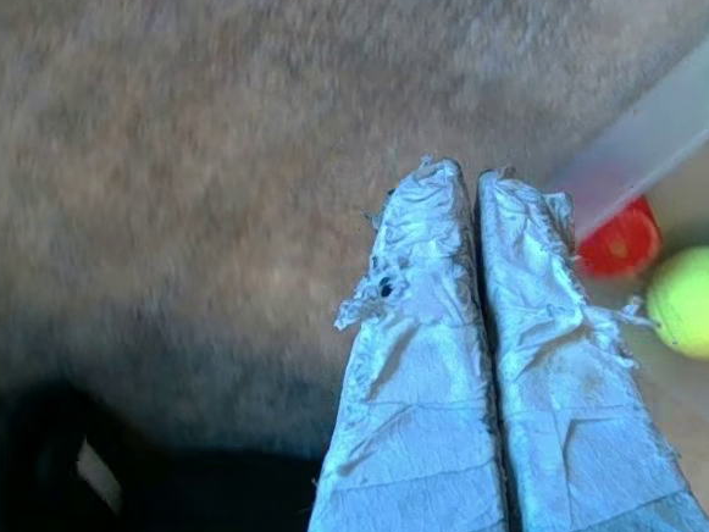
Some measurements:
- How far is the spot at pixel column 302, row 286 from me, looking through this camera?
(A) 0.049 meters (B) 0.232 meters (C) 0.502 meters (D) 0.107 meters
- C
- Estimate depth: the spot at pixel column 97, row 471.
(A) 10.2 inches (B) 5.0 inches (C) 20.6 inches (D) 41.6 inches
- C
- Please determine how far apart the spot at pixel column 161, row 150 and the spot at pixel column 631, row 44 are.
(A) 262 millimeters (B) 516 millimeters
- A
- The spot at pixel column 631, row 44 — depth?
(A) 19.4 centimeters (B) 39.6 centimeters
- B
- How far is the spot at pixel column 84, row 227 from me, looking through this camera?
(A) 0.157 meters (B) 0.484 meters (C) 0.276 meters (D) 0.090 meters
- B
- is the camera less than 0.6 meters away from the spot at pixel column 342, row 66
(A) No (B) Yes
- B
